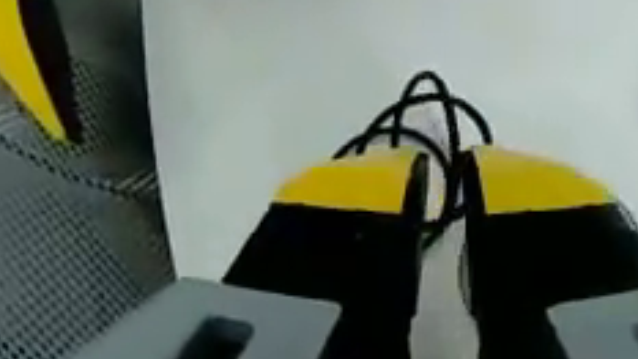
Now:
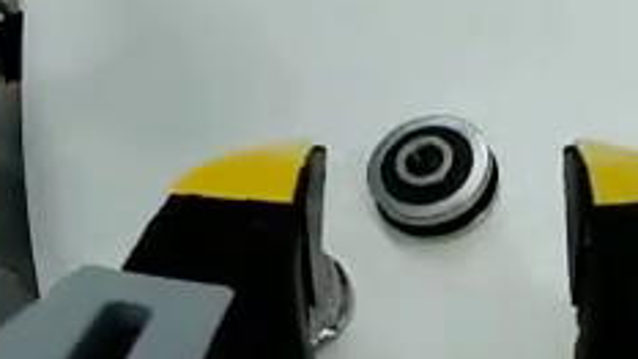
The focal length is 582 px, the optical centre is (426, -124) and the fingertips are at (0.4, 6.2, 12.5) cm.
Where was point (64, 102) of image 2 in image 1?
[188, 19]
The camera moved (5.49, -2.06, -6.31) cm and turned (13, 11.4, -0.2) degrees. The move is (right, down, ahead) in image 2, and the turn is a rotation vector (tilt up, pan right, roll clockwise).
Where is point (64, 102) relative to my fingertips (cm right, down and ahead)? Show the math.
In image 1: (188, 19)
Lens distortion: too large to triangulate
Estimated depth: about 26.7 cm
Right of the camera: about -20.7 cm
Down from the camera: about 12.9 cm
Offset = (right, down, depth) - fingertips = (-20.7, 12.9, 26.7) - (0.4, 6.2, 12.5) = (-21.1, 6.7, 14.2) cm
Between the fingers? no
